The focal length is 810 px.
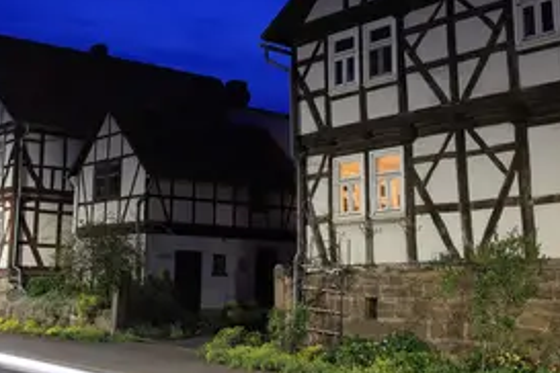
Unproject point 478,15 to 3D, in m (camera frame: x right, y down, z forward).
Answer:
(4.38, -3.79, 17.94)

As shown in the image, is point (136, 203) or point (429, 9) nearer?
point (429, 9)

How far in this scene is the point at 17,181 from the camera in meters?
35.2

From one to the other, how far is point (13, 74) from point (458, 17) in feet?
85.1

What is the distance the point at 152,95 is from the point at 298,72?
22639mm

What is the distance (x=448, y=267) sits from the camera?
1757 centimetres

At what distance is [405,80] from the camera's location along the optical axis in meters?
19.2

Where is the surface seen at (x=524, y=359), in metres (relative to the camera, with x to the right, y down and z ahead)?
(4.60, 3.25, 16.07)

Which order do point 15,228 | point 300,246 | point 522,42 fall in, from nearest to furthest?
point 522,42 → point 300,246 → point 15,228

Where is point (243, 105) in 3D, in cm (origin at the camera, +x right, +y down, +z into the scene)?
(-213, -465, 4613)

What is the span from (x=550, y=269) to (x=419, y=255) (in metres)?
3.19

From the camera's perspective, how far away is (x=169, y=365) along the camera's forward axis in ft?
63.5

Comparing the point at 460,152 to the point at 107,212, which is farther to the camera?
the point at 107,212

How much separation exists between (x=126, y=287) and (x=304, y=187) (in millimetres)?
9851

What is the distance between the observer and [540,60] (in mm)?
16760

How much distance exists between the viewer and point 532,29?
56.2 feet

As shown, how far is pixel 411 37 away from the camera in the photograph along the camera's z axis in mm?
19187

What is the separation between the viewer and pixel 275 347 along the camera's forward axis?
20.1m

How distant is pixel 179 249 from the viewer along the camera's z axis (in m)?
32.4

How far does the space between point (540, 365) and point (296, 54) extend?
34.2 ft

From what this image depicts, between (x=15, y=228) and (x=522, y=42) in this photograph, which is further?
(x=15, y=228)

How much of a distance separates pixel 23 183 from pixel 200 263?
30.1 ft

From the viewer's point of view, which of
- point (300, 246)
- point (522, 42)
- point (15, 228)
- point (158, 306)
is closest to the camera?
point (522, 42)
